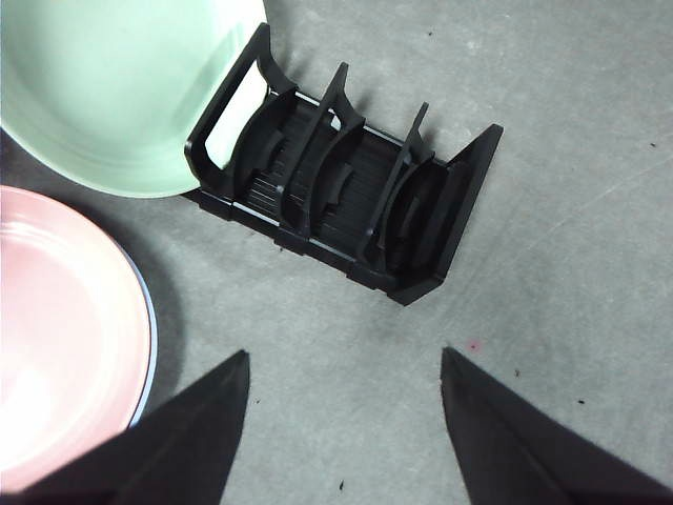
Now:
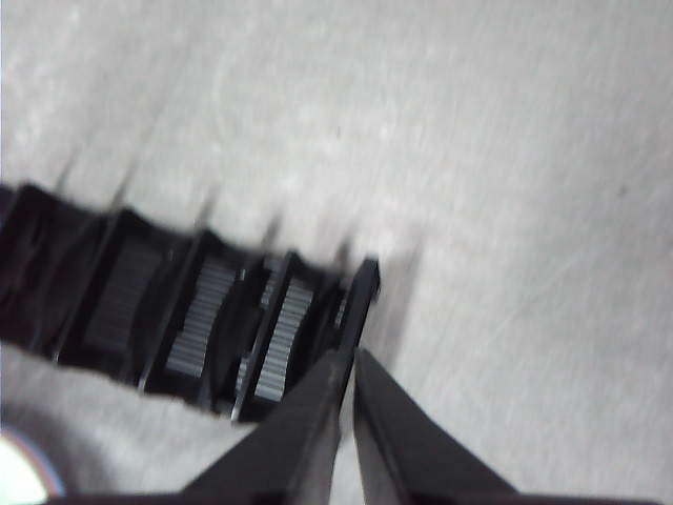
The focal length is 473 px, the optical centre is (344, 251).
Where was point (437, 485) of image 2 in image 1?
on the gripper
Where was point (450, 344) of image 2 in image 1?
[511, 233]
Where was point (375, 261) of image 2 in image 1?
[500, 125]
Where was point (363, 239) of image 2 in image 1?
[447, 129]
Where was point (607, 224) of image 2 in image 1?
[640, 165]
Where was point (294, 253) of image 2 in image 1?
[425, 104]
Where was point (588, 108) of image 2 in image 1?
[634, 73]
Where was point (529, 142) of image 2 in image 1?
[589, 86]
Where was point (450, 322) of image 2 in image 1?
[513, 215]
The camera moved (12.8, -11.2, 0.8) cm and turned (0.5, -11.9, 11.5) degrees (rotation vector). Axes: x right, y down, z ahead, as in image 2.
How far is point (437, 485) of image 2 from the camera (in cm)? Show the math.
Match in image 1: it moves with the camera, so can't triangulate
Depth ≈ 6.7 cm
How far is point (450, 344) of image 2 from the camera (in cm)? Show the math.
Match in image 1: (511, 233)
Lens distortion: small
Corrected for the turn = (511, 233) rotated by (-0.5, 11.9, -11.5) degrees = (624, 189)
Shift in x = 624 - 450 = 174 px
Pixels from centre = 624 - 344 = 280 px
Depth = (focal length * move right - pixels from centre * move ahead) / shift = (473 * 12.8 - 280 * 0.8) / 174 = (6054.4 - 224) / 174 = 5830.4 / 174 = 33.5 cm
